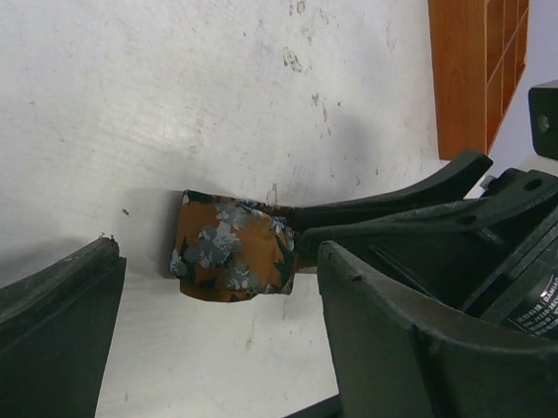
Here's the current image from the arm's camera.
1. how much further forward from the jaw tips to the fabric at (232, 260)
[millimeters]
8 millimeters or so.
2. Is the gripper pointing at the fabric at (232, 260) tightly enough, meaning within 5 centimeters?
yes
